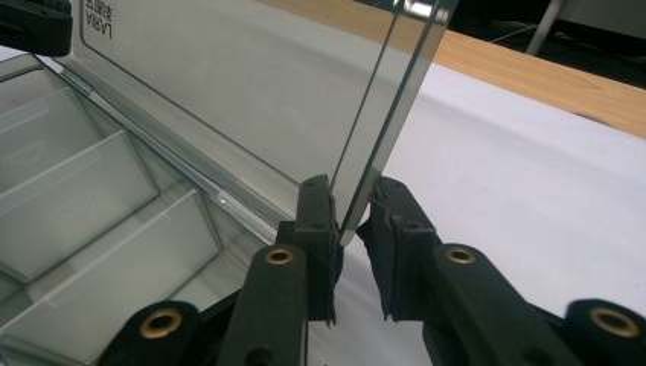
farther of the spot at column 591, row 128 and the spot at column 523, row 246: spot at column 591, row 128
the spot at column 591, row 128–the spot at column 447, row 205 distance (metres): 0.114
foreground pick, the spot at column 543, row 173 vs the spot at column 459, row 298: spot at column 459, row 298
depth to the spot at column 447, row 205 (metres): 0.160
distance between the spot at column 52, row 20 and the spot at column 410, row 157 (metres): 0.199
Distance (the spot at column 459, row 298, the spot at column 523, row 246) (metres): 0.112
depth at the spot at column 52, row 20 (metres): 0.168
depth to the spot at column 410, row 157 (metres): 0.180
